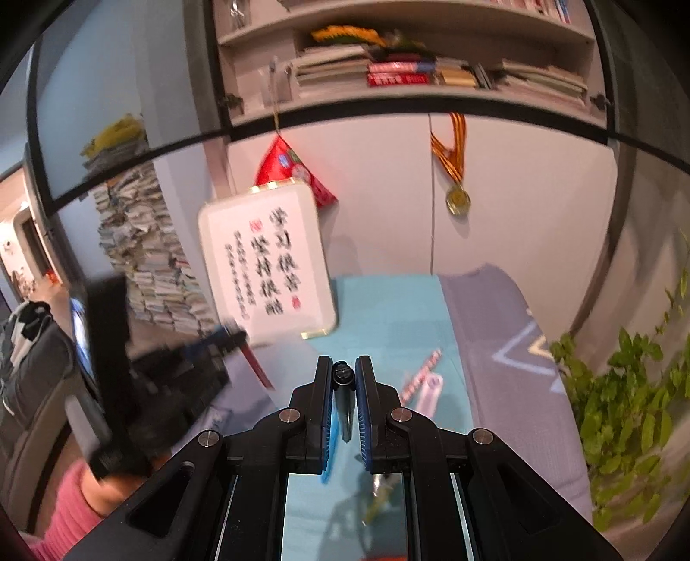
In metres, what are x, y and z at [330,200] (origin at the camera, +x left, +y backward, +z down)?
(0.031, -0.611, -0.226)

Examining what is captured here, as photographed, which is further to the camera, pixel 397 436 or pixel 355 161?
pixel 355 161

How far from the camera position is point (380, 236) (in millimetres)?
659

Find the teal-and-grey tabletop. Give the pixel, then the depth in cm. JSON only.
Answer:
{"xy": [388, 311], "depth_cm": 44.3}

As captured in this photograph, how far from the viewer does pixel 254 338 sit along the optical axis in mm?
412

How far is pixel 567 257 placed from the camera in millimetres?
537

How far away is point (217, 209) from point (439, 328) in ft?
1.292

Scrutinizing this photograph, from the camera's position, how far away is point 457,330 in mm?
384

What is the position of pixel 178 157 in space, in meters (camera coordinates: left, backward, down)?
(0.453, -0.557, -0.378)

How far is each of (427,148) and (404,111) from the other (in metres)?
0.099

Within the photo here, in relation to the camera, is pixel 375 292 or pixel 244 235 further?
pixel 375 292

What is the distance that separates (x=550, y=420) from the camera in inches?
9.07

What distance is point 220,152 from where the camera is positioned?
584mm

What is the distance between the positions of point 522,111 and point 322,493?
77.2 centimetres

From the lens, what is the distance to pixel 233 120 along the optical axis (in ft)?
1.814

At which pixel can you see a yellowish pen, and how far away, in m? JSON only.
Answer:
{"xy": [379, 496], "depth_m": 0.214}

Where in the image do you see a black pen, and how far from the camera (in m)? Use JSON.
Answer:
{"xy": [343, 404], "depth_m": 0.122}

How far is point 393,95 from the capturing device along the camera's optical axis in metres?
0.450

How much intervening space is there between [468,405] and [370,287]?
0.286 meters

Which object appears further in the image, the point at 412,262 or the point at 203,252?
the point at 412,262
